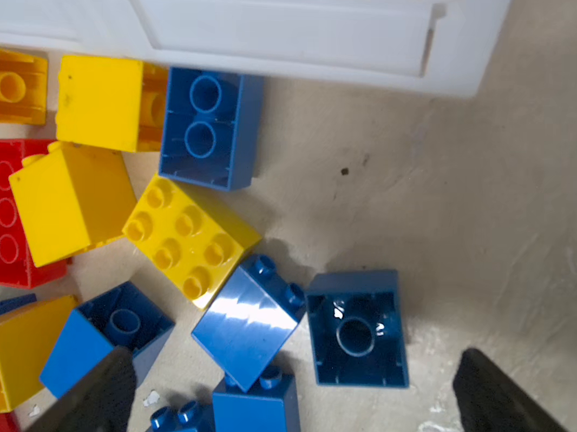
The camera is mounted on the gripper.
From the end effector fingertips to the blue lego seen at <209, 145> it is 3.4 in.
Centering the tool tip on the blue brick seen at <119, 318> calls for a sideways translation of 3.2 in left.
